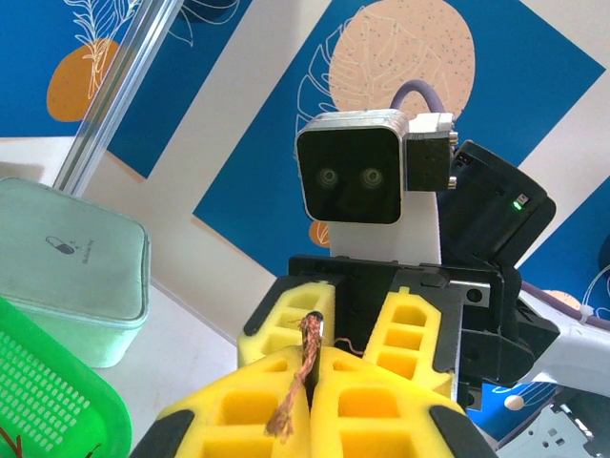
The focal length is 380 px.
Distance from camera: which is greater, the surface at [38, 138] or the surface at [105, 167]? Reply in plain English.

Farther: the surface at [105, 167]

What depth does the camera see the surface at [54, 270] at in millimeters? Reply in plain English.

About 467 mm.

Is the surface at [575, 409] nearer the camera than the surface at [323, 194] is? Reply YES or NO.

NO.

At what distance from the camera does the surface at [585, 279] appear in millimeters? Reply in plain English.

Close to 661 mm.

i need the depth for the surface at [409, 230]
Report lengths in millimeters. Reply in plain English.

Estimated at 163 mm.

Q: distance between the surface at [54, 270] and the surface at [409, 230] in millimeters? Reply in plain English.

474 mm

